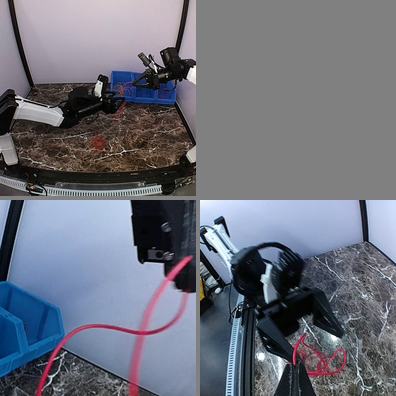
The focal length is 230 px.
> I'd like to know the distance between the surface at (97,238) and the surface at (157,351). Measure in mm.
341
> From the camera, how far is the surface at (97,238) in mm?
607
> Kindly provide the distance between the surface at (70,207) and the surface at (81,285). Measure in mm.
222
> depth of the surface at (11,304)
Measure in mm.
634
